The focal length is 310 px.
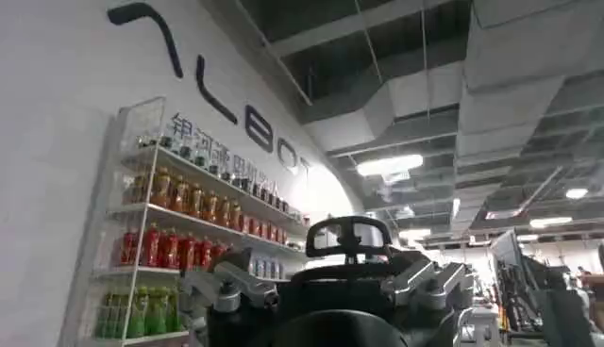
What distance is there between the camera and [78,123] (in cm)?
65.5

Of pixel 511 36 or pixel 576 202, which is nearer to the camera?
pixel 511 36

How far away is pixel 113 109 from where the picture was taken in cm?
73.8

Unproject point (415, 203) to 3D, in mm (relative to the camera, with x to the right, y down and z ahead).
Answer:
(997, 249, 2479)

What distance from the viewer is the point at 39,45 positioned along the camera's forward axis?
0.62 m

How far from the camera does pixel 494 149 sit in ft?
6.69

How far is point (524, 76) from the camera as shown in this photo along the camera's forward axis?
152.6 centimetres

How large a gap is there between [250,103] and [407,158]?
1.28m

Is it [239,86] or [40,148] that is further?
[239,86]

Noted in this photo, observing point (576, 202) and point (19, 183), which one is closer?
point (19, 183)

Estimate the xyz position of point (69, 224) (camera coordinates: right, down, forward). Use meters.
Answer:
(-0.437, 0.102, 0.592)

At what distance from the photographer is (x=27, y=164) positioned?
1.814 feet

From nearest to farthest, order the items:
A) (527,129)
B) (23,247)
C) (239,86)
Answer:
1. (23,247)
2. (239,86)
3. (527,129)

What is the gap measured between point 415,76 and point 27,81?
1.63 metres

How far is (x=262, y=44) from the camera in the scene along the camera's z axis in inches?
63.68

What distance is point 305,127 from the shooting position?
187.1cm

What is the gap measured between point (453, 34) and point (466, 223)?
157.8 centimetres

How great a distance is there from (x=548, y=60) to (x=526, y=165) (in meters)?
1.06

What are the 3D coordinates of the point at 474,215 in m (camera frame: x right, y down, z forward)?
(1.472, 0.349, 2.466)

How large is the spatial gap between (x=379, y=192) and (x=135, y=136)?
7.070 ft

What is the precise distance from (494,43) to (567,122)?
92.4 cm

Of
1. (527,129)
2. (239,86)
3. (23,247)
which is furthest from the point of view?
(527,129)

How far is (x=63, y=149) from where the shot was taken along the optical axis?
61.4cm
